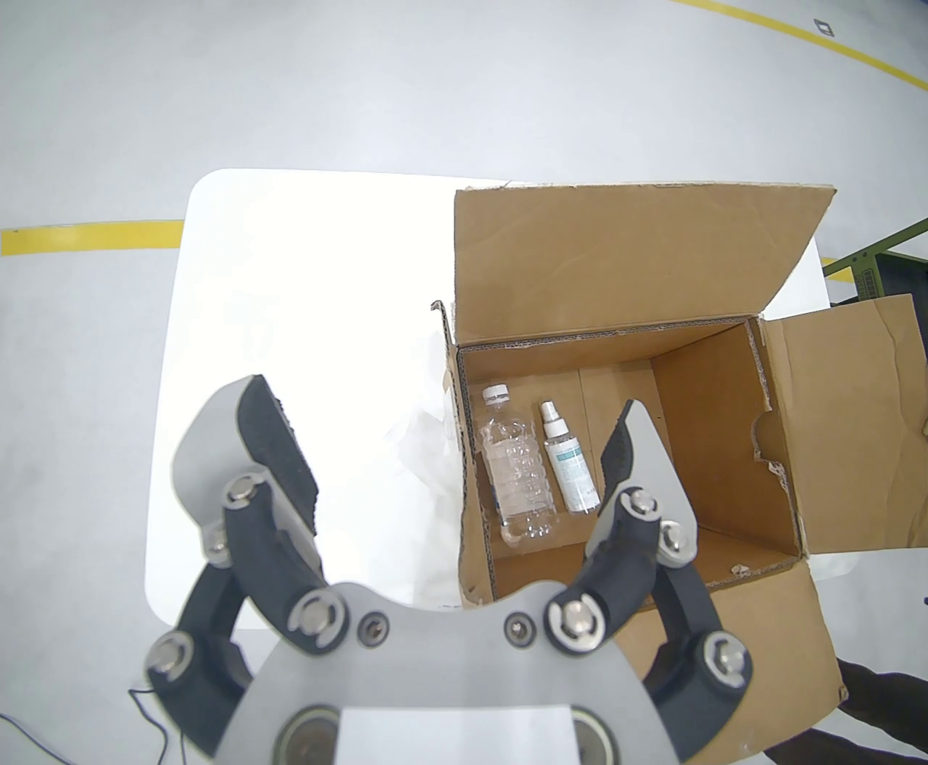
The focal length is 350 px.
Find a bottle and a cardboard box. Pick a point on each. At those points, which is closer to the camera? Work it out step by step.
Bottle: pixel (581, 498), depth ~ 40.6 cm
Cardboard box: pixel (591, 298), depth ~ 28.2 cm
Comparison: 28.2 < 40.6
Closer: cardboard box
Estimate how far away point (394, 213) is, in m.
0.483
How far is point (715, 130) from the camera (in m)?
1.381
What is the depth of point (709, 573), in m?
0.298
